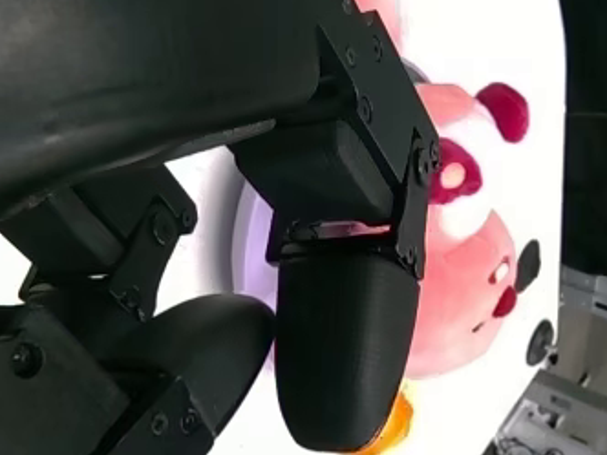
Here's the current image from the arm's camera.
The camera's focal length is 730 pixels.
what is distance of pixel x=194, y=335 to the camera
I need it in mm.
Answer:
About 119 mm from the camera.
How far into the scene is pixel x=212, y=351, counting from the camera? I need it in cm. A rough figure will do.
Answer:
Around 12 cm.
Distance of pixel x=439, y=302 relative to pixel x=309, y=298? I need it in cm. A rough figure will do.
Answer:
Estimated: 26 cm.
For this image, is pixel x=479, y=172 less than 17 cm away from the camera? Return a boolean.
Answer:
false
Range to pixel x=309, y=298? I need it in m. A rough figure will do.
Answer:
Somewhere near 0.13 m.
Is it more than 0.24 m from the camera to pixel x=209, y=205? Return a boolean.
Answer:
true
